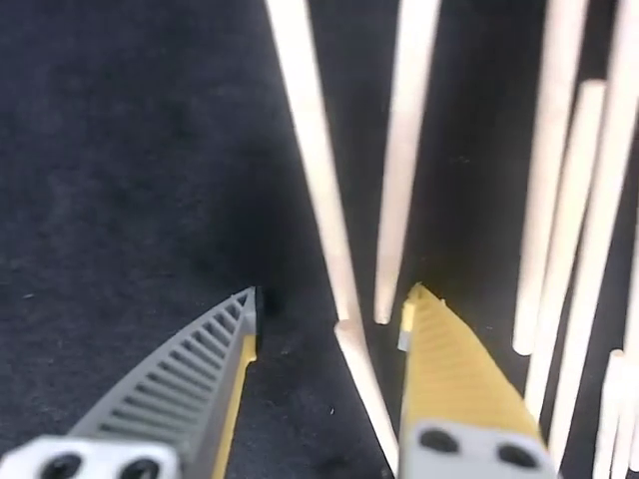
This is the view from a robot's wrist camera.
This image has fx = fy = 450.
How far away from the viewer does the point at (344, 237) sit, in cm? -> Close to 12.1 cm.
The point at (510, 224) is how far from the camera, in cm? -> Roughly 11.8 cm from the viewpoint.
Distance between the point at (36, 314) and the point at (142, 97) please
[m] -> It's about 0.082 m.
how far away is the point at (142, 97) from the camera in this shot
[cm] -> It's about 9.9 cm away.
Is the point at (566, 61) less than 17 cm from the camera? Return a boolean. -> True
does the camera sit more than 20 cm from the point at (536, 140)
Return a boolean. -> False
